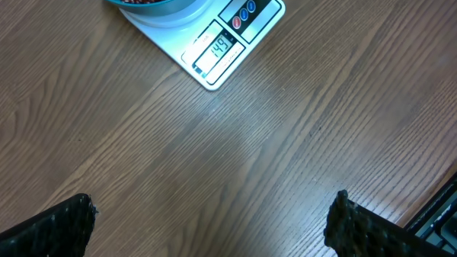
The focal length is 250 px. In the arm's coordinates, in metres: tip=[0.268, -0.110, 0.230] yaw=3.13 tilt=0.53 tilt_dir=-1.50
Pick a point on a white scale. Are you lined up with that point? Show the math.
White scale: pixel (228, 47)
Spot straight below the gripper: (222, 157)
Offset right in the image ≈ 0.008 m
Offset up in the image ≈ 0.144 m
Image right, in the arm's axes = (cos(yaw), sin(yaw)) = (cos(3.13), sin(3.13)) = (-1.000, 0.012)
Image up, in the arm's axes = (-sin(yaw), cos(yaw)) = (-0.012, -1.000)
Move = offset right × image right + offset up × image up = 0.008 × (-1.000, 0.012) + 0.144 × (-0.012, -1.000) = (-0.010, -0.144) m
New position = tip + move = (0.268, -0.110) + (-0.010, -0.144) = (0.258, -0.254) m
Distance to move = √((-0.010)² + (-0.144)²) = 0.144 m
Lined up (within 0.02 m)? 0.144 ≥ 0.02, so no
